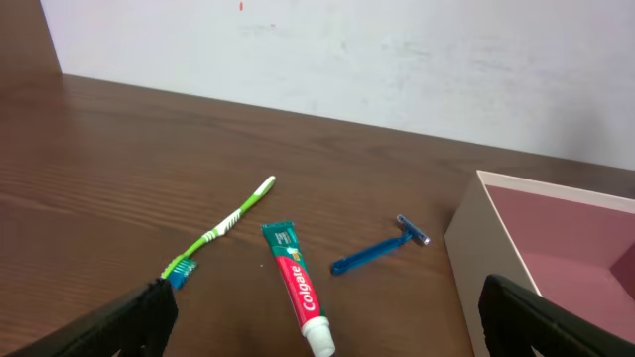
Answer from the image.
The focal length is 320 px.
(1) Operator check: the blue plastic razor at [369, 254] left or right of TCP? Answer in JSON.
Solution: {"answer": "right"}
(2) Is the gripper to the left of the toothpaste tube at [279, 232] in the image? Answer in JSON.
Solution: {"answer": false}
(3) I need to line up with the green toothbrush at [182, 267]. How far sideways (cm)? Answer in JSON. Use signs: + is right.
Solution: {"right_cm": -11.9}
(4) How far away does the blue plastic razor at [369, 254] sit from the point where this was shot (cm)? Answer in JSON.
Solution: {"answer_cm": 32.3}
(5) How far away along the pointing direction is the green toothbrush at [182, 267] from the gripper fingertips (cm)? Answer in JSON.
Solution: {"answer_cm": 14.4}
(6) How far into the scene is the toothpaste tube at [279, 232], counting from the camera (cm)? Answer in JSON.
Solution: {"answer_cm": 32.4}
